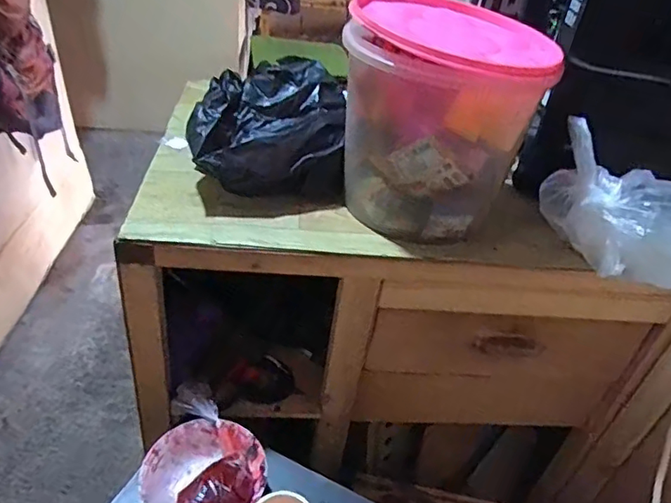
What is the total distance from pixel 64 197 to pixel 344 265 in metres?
1.741

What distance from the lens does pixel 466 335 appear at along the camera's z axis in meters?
0.798

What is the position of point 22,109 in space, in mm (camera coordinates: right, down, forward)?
(-899, -408, 1557)

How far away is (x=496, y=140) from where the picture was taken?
0.642 metres

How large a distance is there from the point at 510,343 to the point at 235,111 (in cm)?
51.5

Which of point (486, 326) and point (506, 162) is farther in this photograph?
point (486, 326)

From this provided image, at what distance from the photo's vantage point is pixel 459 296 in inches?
29.49

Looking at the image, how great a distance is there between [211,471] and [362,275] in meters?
0.320

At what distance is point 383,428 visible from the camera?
1.000m

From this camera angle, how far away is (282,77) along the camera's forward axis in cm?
77.1

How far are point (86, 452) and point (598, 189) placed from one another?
1.563 m

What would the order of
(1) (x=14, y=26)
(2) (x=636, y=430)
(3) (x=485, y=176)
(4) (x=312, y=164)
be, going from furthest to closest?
(1) (x=14, y=26)
(2) (x=636, y=430)
(4) (x=312, y=164)
(3) (x=485, y=176)

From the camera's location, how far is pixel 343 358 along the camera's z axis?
0.819 metres

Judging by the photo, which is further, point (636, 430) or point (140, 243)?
point (636, 430)

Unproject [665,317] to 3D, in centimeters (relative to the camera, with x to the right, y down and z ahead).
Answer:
(46.9, 9.4, 79.0)

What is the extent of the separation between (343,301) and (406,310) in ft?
0.302

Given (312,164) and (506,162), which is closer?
(506,162)

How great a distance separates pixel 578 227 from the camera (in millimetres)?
666

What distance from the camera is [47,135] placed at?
5.586ft

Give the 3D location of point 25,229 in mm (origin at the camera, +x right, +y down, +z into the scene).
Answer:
(-1074, -77, 1881)

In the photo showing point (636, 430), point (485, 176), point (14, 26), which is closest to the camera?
point (485, 176)

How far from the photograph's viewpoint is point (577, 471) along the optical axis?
3.320 feet

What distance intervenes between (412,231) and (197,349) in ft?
1.276
